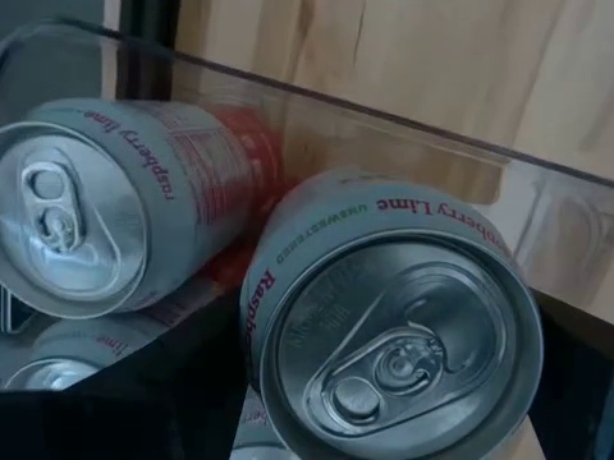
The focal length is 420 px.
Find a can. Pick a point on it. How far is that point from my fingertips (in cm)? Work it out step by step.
Where the fingertips would meet: pixel (368, 307), depth ≈ 11.0 cm
Can: pixel (388, 311), depth ≈ 8.3 cm
Forward = object depth − fingertip depth = 8.3 − 11.0 = -2.7 cm
Right of the fingertips ≈ 0.1 cm
Down from the fingertips ≈ -0.4 cm
Total distance = √(forward² + right² + down²) = √((-2.7)² + 0.1² + (-0.4)²) = 2.7 cm
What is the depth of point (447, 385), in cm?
8.6
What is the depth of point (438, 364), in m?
0.085
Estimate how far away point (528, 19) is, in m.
0.189
